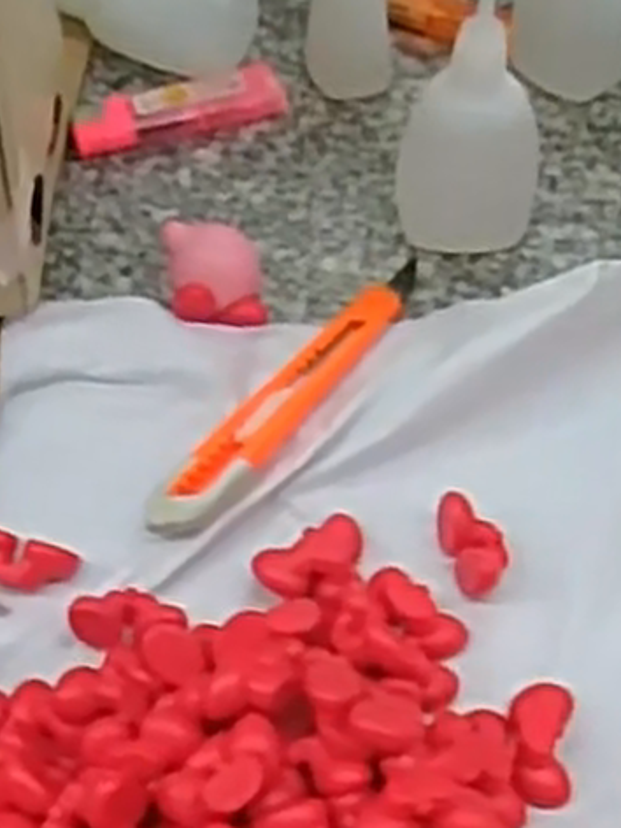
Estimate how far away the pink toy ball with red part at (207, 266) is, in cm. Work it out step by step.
Opposite edges: (168, 272), (262, 272)
Actual size ≈ 3.0 cm
Size in pixels = 262 - 168 = 94 px
Focal length ≈ 1400 px
Distance from the camera = focal length * actual size / size in pixels = 1400 * 3.0 / 94 = 44.7 cm
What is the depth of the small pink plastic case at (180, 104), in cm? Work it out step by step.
Opposite edges: (72, 136), (285, 88)
Actual size ≈ 8.1 cm
Size in pixels = sqrt((285 - 72)^2 + (136 - 88)^2) = 218 px
Distance from the camera = focal length * actual size / size in pixels = 1400 * 8.1 / 218 = 52.0 cm
